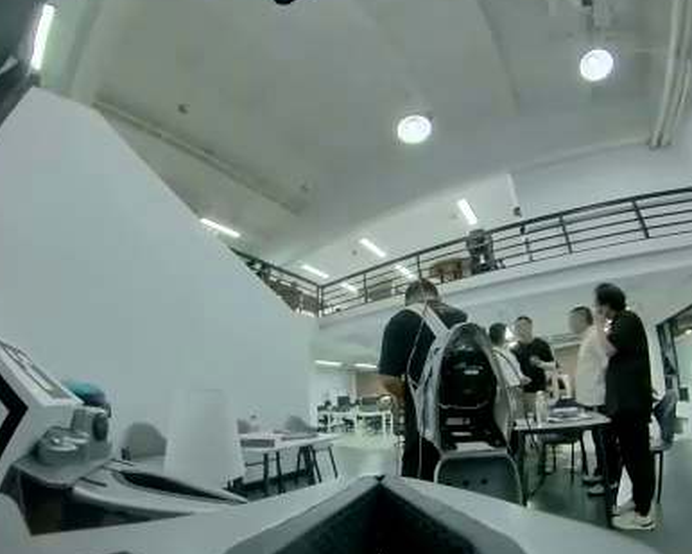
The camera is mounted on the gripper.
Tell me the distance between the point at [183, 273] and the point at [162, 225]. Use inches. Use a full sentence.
A straight line from the point at [183, 273] to the point at [162, 225] would be 19.9 inches long.
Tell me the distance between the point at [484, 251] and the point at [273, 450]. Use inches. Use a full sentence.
A straight line from the point at [484, 251] to the point at [273, 450] would be 172.1 inches long.
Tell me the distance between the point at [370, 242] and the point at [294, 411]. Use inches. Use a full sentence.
A straight line from the point at [370, 242] to the point at [294, 411] would be 219.6 inches long.
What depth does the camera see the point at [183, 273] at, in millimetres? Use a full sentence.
Seen from the camera, the point at [183, 273] lies at a depth of 2500 millimetres.
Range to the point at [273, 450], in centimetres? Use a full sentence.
The estimated depth of the point at [273, 450] from the camera is 121.8 centimetres.
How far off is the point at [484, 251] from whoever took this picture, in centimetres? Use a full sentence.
The point at [484, 251] lies at roughly 433.2 centimetres from the camera.
